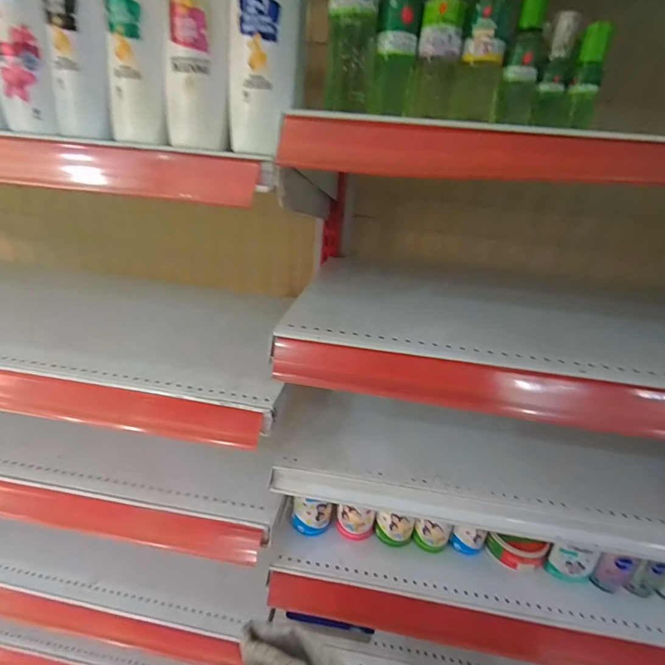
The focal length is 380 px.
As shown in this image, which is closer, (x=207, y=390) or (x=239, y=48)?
(x=239, y=48)

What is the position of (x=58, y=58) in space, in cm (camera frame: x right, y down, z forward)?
(-23.2, -23.2, 32.3)

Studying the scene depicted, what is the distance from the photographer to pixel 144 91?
1.063 ft

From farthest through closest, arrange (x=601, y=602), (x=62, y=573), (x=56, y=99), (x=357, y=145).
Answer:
(x=62, y=573) > (x=601, y=602) > (x=56, y=99) > (x=357, y=145)

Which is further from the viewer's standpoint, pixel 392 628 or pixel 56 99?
pixel 392 628

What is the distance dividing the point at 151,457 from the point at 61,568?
314 millimetres

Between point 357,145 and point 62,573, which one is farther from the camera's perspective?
point 62,573

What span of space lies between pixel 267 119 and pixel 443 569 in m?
0.552

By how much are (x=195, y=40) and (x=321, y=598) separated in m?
0.598

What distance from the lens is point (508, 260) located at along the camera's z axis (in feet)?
2.365

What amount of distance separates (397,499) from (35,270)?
832 mm

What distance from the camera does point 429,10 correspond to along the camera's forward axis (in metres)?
0.269

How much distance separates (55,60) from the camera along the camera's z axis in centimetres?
32.6

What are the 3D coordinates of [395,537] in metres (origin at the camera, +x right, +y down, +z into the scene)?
(0.084, 0.275, 0.511)

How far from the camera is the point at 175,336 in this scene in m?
0.542

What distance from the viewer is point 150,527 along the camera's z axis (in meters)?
0.477

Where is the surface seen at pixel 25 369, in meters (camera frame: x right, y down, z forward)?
(-0.344, 0.042, 0.427)

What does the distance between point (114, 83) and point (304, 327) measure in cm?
26.6

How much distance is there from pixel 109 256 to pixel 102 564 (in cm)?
56.5

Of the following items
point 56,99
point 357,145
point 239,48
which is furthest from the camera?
point 56,99

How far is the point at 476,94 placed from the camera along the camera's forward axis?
0.937 ft

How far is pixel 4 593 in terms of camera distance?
61.4cm

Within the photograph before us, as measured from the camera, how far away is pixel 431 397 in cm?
34.3
